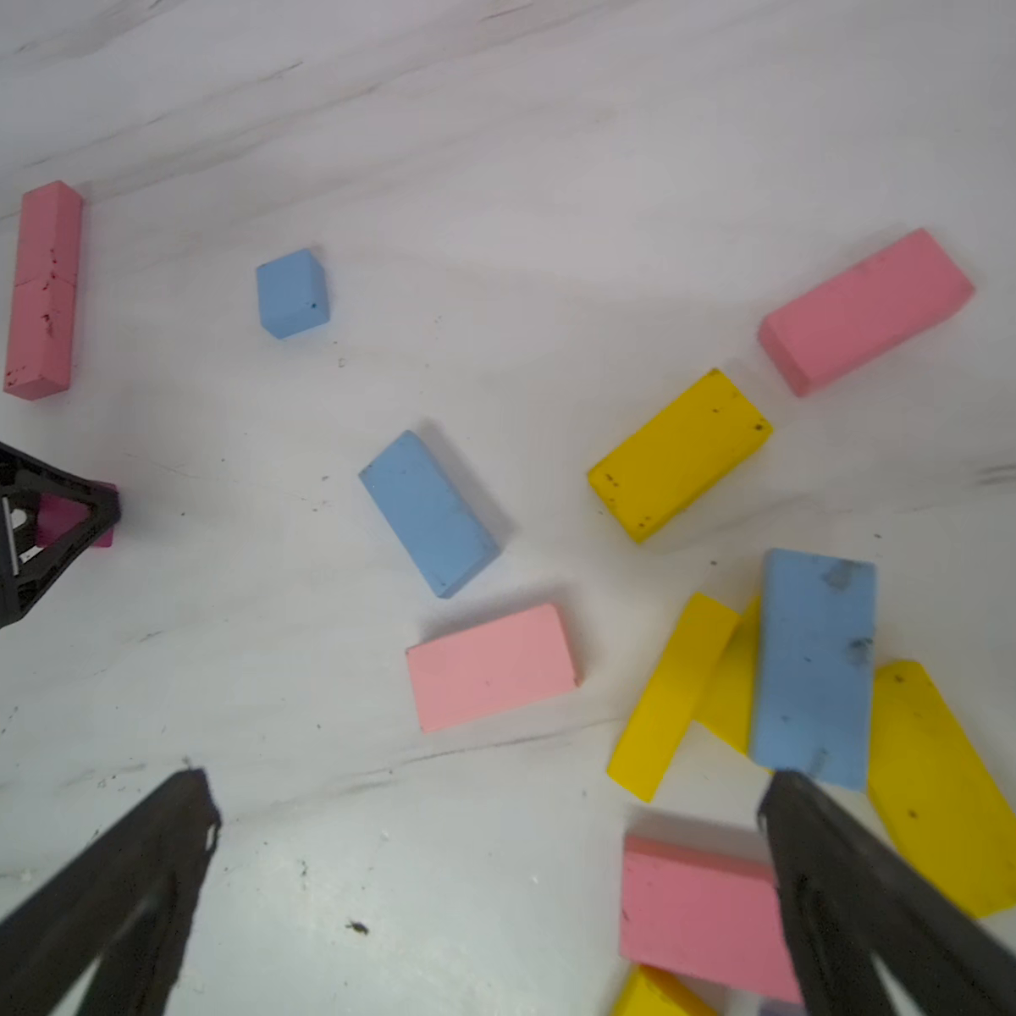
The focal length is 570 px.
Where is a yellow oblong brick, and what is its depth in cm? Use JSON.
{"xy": [712, 428], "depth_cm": 20.5}
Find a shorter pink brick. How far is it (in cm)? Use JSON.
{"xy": [700, 912], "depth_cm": 17.3}
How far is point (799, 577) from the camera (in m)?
0.173
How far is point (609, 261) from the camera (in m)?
0.246
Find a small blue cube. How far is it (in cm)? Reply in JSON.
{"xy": [294, 305], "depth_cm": 26.7}
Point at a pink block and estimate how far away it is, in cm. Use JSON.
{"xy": [903, 290], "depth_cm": 19.9}
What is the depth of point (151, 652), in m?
0.262
